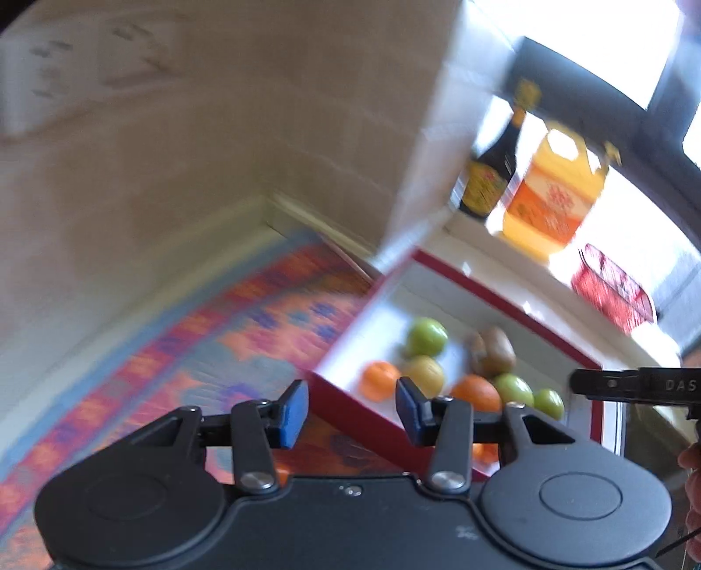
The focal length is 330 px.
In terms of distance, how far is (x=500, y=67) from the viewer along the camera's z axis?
350 mm

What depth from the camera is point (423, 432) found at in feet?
0.33

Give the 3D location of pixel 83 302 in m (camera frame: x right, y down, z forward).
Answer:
(-0.289, -0.008, 0.262)

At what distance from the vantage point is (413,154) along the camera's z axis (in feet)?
1.02

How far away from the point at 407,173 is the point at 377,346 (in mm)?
195

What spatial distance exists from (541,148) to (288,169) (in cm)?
40.6

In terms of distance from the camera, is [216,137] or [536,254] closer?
[216,137]

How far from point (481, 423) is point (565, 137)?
0.55m

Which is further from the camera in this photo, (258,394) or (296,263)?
(296,263)

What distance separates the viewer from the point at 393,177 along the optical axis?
0.34 m

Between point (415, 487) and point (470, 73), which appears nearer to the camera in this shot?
point (415, 487)

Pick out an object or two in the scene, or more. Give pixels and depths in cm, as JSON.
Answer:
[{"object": "red box", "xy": [364, 422], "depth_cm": 26.4}]

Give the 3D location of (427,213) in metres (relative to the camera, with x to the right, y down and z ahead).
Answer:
(0.112, -0.144, 0.464)

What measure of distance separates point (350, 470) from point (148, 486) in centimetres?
24.7

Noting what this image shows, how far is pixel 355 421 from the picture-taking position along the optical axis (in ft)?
0.88

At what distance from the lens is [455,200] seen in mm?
561

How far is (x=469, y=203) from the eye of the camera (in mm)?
542

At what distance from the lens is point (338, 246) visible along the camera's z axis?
40.7cm
